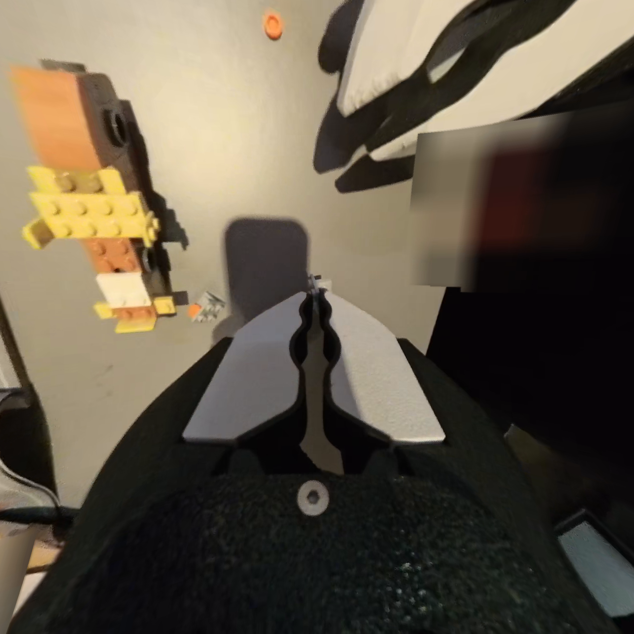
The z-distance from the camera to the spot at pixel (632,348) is 16 cm.
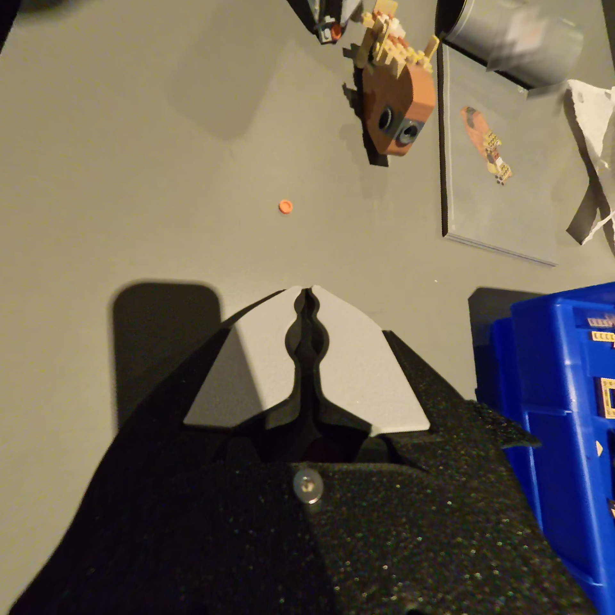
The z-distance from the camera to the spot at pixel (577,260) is 25 cm.
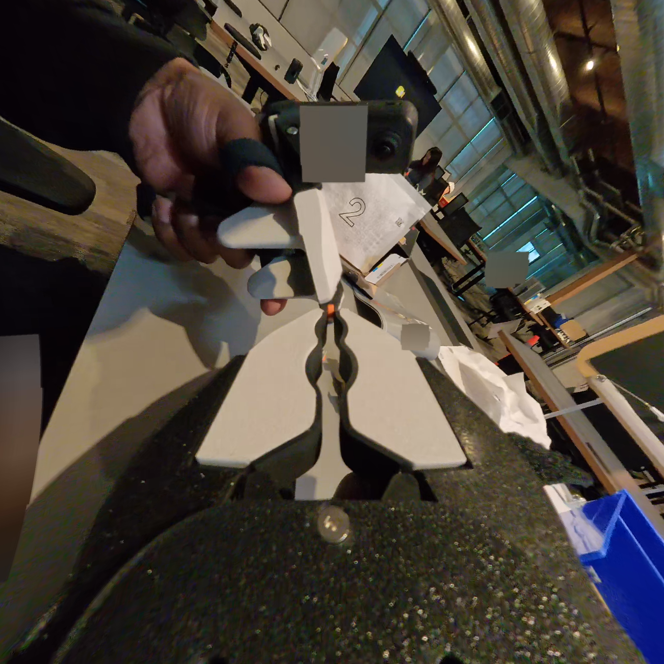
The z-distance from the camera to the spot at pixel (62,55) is 17 cm.
